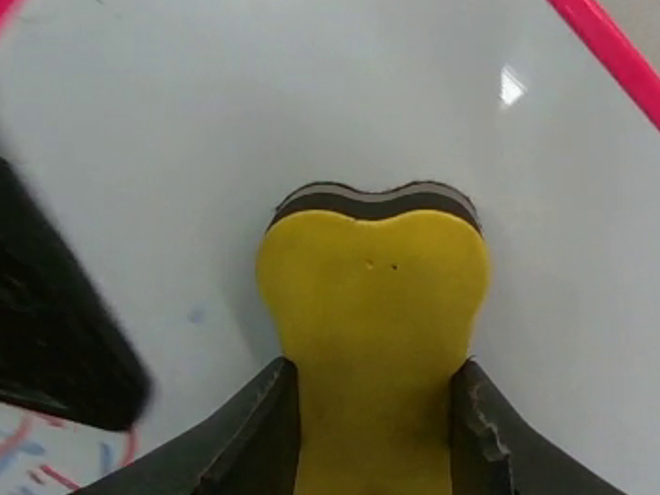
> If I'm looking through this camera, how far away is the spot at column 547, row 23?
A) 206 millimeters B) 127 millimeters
B
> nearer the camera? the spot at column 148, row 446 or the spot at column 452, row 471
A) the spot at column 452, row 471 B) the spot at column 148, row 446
A
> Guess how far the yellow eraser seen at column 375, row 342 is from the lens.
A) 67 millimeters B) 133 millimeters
B
